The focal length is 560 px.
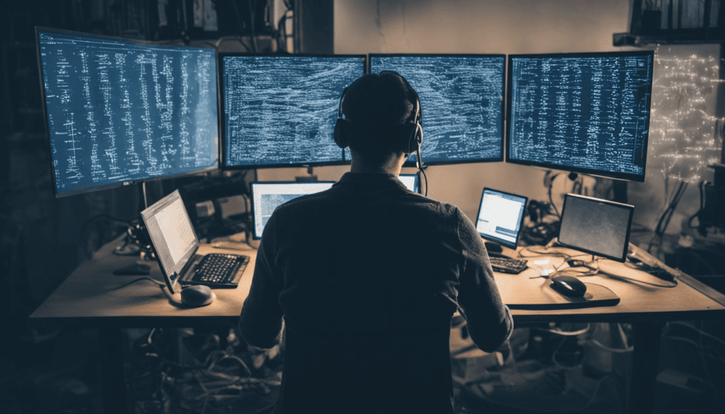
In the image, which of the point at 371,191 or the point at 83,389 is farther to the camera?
the point at 83,389

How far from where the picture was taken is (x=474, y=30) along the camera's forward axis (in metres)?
2.66

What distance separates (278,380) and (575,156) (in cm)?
165

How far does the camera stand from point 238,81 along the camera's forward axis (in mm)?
2094

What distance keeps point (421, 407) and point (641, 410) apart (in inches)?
42.7

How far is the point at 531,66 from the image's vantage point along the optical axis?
2.19 m

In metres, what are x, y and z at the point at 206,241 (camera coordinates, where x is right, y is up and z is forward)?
(-0.64, -0.14, 2.27)

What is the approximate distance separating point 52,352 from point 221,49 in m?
1.79

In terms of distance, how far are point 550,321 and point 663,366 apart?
1331mm

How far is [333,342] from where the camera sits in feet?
3.60

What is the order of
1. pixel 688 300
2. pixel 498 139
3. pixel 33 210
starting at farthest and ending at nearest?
pixel 33 210 → pixel 498 139 → pixel 688 300

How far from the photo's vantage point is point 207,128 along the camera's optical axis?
2.18 meters

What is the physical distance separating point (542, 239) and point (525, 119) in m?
0.49

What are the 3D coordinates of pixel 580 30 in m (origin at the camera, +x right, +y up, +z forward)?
(1.06, 0.86, 2.71)

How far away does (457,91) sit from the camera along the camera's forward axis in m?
2.25

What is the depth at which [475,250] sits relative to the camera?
3.73 ft

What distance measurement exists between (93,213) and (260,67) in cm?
152

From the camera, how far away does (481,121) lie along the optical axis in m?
2.30

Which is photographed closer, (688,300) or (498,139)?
(688,300)

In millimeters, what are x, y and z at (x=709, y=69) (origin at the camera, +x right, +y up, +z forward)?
(1567, 624, 2521)

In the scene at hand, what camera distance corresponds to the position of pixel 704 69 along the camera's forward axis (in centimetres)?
253

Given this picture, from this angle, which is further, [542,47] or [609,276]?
[542,47]

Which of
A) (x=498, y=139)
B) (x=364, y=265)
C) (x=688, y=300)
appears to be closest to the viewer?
(x=364, y=265)
